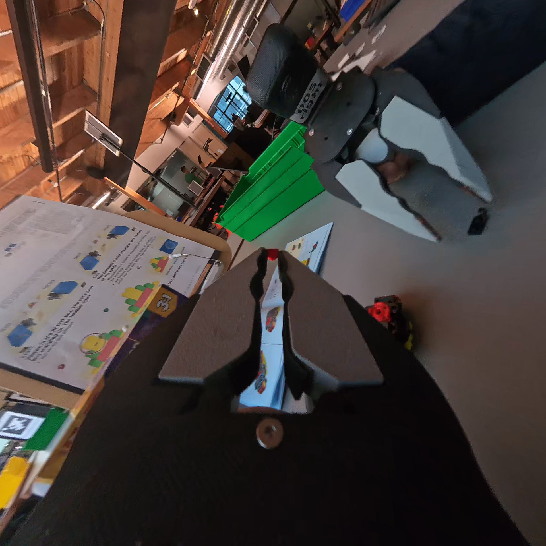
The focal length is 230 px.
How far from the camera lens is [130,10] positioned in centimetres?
321.6

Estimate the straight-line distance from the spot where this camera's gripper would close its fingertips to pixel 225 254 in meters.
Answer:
0.327

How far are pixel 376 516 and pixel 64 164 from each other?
6.736 m

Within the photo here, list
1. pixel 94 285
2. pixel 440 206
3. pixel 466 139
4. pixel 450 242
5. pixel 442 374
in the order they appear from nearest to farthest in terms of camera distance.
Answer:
pixel 442 374 → pixel 450 242 → pixel 440 206 → pixel 466 139 → pixel 94 285

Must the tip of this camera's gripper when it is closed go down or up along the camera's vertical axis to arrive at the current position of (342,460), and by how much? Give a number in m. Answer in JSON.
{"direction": "down", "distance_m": 0.052}

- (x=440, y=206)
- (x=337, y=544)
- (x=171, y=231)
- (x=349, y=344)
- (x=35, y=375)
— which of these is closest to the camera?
(x=337, y=544)

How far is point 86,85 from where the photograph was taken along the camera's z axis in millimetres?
4263

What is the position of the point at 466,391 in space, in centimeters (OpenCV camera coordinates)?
(10.9, 6.7, 13.0)

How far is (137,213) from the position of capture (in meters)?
0.467

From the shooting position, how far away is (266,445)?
0.051 meters

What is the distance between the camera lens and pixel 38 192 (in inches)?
190.23

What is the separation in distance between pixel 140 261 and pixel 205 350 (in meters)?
0.407

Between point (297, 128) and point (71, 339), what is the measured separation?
59.2 cm

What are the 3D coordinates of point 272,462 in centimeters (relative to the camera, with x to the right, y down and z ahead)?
(0.0, 3.8, 4.5)

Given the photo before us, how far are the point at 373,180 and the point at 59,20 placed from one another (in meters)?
5.179

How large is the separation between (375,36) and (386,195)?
2.909 ft

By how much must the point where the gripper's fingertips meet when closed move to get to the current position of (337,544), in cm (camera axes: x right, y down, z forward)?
(1.1, 5.9, -11.5)

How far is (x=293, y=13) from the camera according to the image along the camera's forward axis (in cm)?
435.8

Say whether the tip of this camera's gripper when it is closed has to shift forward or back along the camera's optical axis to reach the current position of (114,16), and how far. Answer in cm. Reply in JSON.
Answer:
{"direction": "forward", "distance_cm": 308.6}

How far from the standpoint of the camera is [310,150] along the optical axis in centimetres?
22.6

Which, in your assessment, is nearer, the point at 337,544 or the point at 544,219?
the point at 337,544

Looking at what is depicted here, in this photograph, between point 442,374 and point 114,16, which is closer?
point 442,374

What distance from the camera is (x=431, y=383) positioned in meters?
0.063

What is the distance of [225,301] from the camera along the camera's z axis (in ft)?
0.299

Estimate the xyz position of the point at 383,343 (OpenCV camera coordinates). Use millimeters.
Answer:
(36, 23, 75)

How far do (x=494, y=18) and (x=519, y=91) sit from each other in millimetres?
68

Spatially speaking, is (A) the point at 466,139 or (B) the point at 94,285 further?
(B) the point at 94,285
